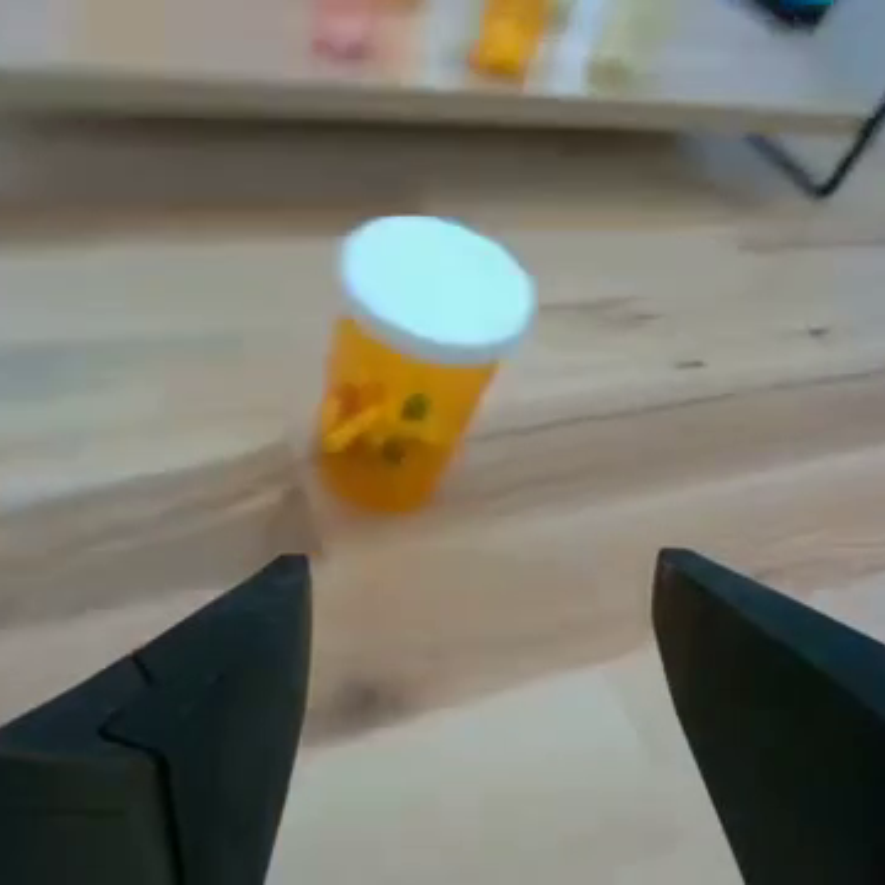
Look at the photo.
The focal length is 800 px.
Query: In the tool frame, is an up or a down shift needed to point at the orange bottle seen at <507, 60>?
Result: It's up.
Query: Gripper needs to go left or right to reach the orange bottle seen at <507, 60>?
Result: I'd say right.
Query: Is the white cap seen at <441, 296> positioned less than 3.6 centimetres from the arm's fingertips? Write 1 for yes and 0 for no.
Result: 0
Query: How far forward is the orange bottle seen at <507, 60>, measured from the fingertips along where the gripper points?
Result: The orange bottle seen at <507, 60>: 24.0 centimetres.
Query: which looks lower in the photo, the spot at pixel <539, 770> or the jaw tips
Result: The spot at pixel <539, 770> is lower in the photo.
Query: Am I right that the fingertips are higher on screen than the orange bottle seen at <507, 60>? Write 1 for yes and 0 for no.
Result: 0.
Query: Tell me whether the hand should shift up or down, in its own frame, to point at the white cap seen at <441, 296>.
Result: Move up.
